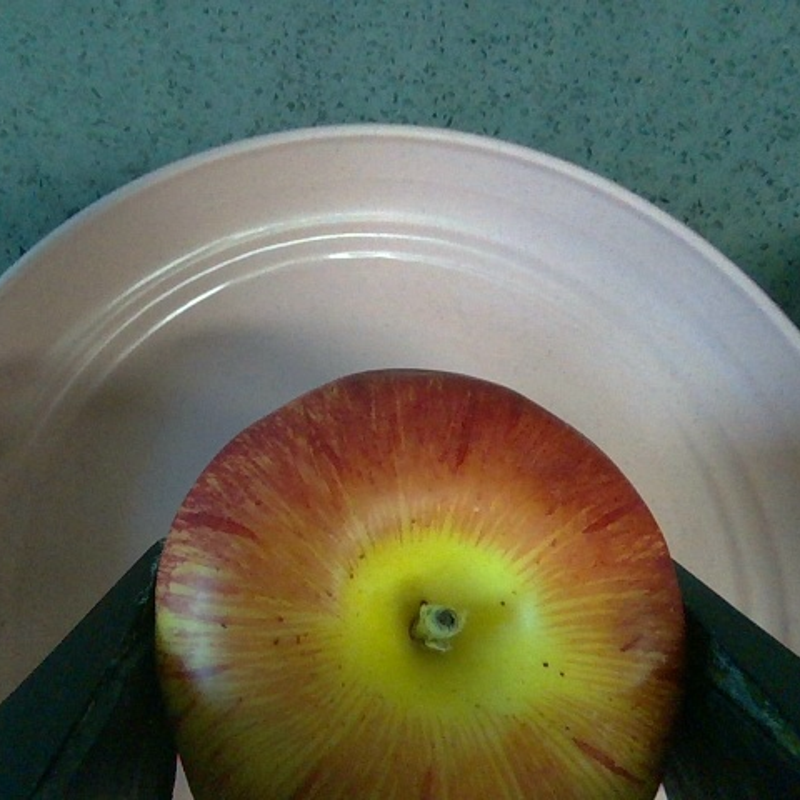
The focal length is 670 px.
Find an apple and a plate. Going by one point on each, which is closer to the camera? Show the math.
Apple: pixel (417, 590), depth: about 7.4 cm
Plate: pixel (82, 434), depth: about 14.7 cm
Compare the depths: 7.4 < 14.7
Closer: apple
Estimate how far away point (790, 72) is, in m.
0.20
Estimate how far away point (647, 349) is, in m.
0.15
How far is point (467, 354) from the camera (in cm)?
16.1
